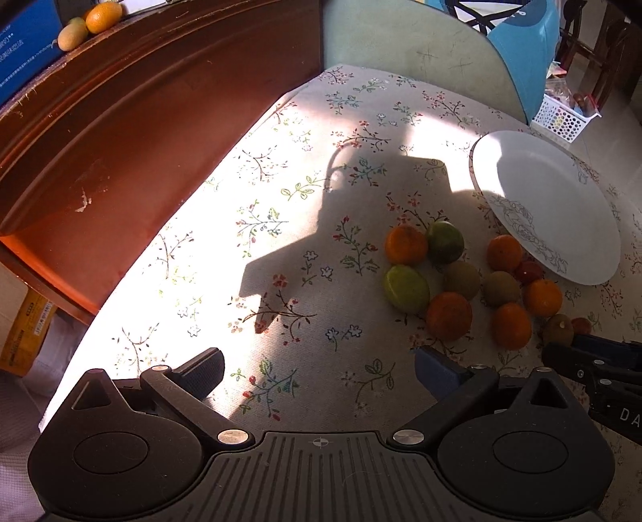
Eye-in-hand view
**Question:** Turn this picture upside down. Is the green fruit at column 406, row 288 then on the left or right of the orange at column 511, row 330?
**Answer:** right

**Question:** If a robot that mixes up left and right were told to grab the one on the left in this view, which of the green fruit at column 406, row 288 or the orange at column 511, row 330 would it grab?
**Answer:** the orange

